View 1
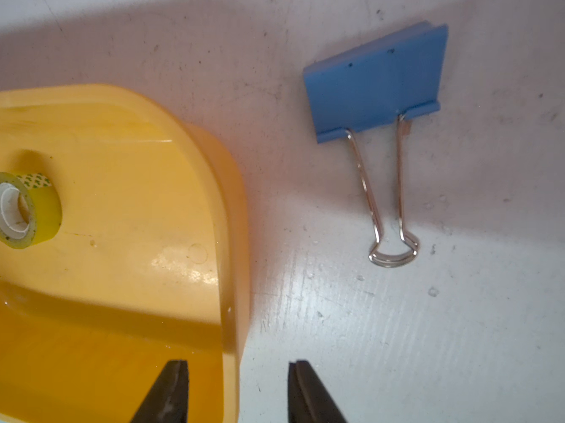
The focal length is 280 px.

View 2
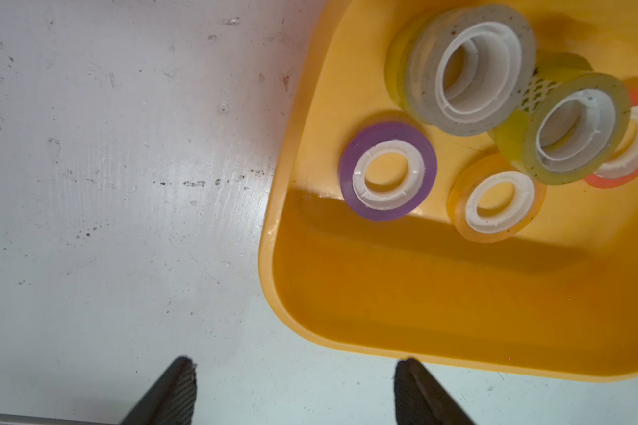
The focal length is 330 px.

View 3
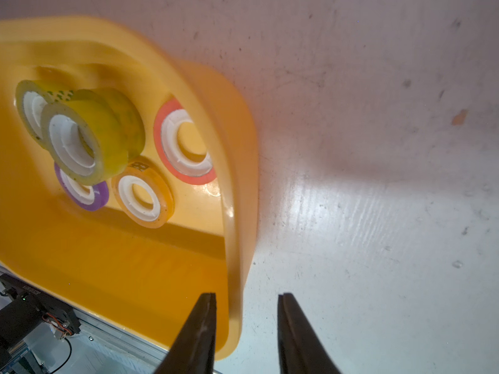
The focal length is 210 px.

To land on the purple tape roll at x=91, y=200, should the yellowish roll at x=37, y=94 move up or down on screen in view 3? down
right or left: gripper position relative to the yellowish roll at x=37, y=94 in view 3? right
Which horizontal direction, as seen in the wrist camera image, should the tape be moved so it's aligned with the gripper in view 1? right
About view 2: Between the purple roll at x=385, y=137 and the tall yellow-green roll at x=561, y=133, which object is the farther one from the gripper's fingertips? the tall yellow-green roll
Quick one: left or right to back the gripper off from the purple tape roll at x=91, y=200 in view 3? right
